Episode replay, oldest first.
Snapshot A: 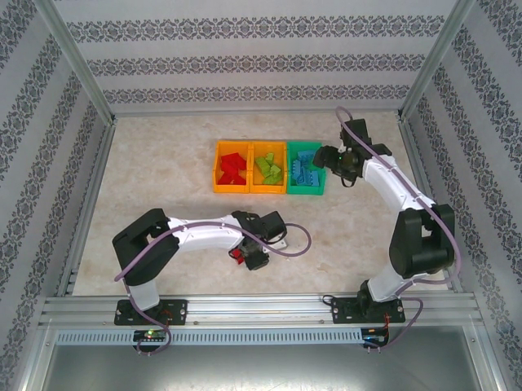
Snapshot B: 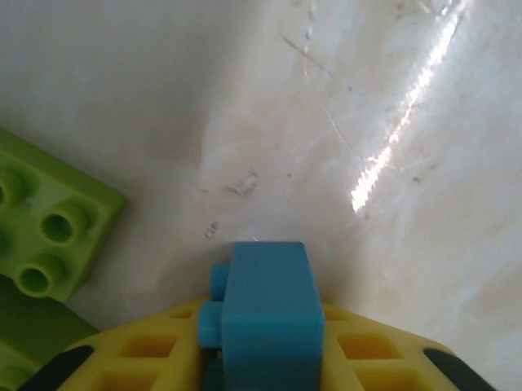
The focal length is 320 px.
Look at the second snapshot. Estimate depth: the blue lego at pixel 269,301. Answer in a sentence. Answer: From where the picture was taken, the blue lego at pixel 269,301 is about 63mm away.
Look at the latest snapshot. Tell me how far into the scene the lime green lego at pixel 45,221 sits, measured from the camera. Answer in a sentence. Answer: The depth of the lime green lego at pixel 45,221 is 74mm.
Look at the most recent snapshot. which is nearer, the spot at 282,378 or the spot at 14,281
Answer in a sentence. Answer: Between the spot at 14,281 and the spot at 282,378, the nearer to the camera turns out to be the spot at 282,378.
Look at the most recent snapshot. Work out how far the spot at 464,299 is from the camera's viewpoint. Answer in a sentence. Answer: The camera is separated from the spot at 464,299 by 93mm.
